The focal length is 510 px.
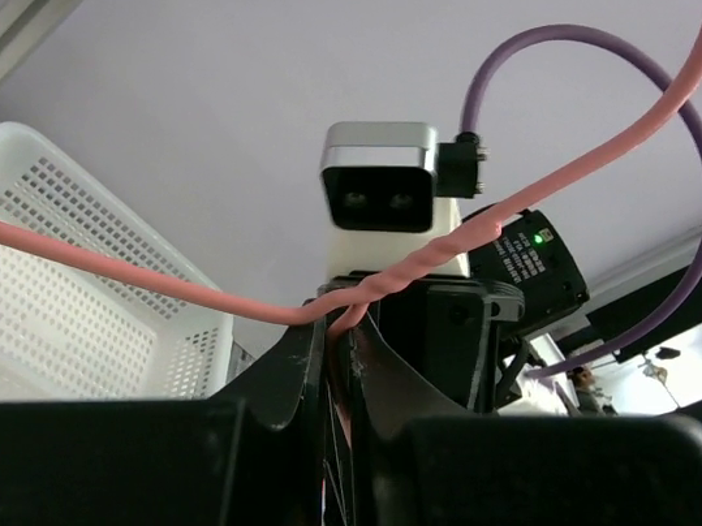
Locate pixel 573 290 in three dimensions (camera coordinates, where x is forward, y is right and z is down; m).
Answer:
(0.261, 0.112, 0.014)

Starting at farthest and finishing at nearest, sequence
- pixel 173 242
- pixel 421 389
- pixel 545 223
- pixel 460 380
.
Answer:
pixel 173 242 → pixel 545 223 → pixel 460 380 → pixel 421 389

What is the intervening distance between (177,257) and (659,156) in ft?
2.184

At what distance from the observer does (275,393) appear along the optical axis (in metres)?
0.081

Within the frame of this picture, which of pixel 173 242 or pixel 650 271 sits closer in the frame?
pixel 173 242

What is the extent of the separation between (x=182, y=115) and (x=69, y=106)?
0.133m

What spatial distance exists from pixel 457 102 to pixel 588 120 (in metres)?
0.177

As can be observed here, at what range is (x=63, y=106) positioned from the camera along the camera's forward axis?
1.913ft

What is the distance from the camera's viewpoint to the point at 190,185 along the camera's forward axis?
66.2 cm

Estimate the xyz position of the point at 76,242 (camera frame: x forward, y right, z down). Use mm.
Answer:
(611, -340, -25)

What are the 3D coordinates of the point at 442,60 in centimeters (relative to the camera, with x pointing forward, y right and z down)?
(59.3, 10.7, -23.8)

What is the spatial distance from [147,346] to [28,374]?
0.879 feet

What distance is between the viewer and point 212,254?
2.404 ft

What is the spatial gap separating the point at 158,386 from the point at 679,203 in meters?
0.777

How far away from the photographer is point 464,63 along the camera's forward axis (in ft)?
1.960

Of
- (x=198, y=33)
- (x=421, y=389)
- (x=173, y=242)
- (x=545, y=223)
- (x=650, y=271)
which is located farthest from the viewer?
(x=650, y=271)

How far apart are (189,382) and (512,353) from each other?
439 millimetres

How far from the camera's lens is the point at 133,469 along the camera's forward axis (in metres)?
0.031

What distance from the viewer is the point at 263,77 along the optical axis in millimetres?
585

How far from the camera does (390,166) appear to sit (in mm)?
179

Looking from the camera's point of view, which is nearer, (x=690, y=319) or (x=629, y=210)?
(x=629, y=210)

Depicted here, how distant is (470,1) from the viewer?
1.823 ft

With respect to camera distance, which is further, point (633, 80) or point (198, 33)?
point (633, 80)
